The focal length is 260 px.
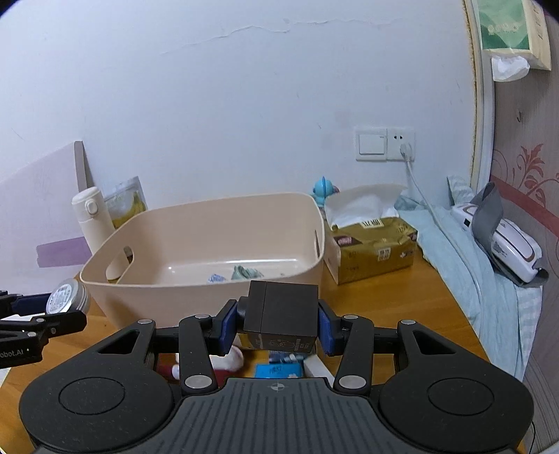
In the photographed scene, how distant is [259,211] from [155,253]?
7.92 inches

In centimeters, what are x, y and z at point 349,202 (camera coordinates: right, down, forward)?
(10.1, -6.1, 35.6)

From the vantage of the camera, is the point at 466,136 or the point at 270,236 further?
the point at 466,136

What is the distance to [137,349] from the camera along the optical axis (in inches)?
2.64

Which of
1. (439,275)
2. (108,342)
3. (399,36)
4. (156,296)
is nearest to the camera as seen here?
(108,342)

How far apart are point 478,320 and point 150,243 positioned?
0.564 m

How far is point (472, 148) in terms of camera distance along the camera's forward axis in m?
0.577

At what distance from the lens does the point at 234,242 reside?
421 mm

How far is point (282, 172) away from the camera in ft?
2.134

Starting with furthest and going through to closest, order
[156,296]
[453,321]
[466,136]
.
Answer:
[466,136] > [453,321] > [156,296]

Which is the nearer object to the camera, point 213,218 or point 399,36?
point 213,218

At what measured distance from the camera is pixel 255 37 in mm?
468

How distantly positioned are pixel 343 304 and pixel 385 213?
0.160 metres

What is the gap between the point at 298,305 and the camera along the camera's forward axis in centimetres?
12.4

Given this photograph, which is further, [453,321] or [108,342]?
[453,321]

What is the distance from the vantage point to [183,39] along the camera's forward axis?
46.2cm

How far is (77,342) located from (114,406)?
399 mm

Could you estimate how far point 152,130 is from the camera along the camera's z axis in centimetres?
58.7

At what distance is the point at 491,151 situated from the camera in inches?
20.43

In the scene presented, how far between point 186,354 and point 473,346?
32.2cm

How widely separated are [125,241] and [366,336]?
1.268ft

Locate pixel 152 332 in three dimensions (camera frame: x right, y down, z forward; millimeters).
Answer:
(-44, 31, 81)

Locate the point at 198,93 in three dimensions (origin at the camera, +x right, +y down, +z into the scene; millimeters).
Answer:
(-195, -373, 543)
